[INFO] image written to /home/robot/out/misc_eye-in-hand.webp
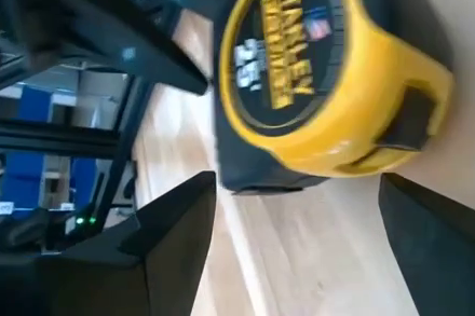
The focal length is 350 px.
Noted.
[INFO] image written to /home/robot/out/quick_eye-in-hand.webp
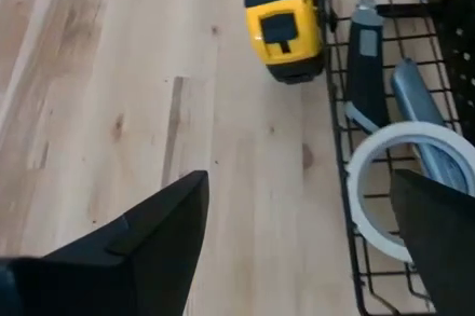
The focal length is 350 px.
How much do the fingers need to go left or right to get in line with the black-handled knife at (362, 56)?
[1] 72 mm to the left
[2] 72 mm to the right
[2]
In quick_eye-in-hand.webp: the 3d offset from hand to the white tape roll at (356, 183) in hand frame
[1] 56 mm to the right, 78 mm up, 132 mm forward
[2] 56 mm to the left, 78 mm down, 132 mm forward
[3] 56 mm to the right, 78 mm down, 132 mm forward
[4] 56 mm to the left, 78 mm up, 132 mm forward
[3]
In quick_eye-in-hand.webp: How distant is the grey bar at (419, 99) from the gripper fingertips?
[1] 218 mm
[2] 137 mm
[1]
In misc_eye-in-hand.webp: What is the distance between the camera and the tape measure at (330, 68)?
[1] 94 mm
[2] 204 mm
[1]
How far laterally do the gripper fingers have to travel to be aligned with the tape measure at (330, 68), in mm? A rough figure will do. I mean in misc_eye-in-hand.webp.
7 mm to the right
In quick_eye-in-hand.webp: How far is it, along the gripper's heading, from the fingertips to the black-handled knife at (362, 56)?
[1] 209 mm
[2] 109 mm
[1]
